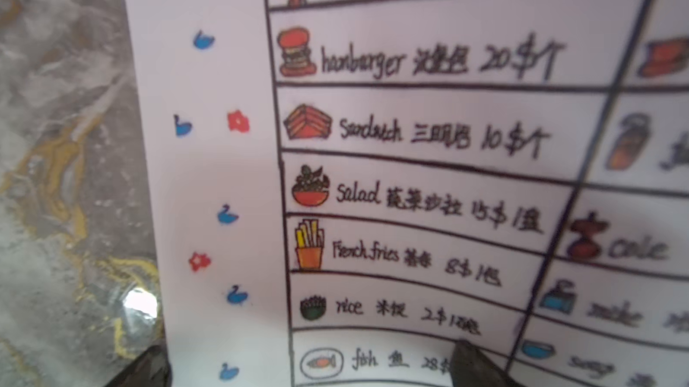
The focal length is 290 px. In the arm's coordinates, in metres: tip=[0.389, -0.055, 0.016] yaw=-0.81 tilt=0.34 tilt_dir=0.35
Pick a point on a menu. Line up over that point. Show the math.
Menu: at (436, 121)
Where the gripper would land: (310, 356)
Offset right in the image: about 0.029 m
Offset up in the image: about 0.070 m
Image right, in the arm's axes = (cos(yaw), sin(yaw)) = (cos(-0.81), sin(-0.81)) = (0.689, -0.724)
Image up, in the arm's axes = (-sin(yaw), cos(yaw)) = (0.724, 0.689)
Move = offset right * image right + offset up * image up = 0.029 * (0.689, -0.724) + 0.070 * (0.724, 0.689) = (0.071, 0.027) m
Goal = tip + move = (0.389, -0.055) + (0.071, 0.027) = (0.460, -0.028) m
Length of the move = sqrt(0.071^2 + 0.027^2) = 0.076 m
Lined up already (within 0.02 m)? 0.076 >= 0.02, so no
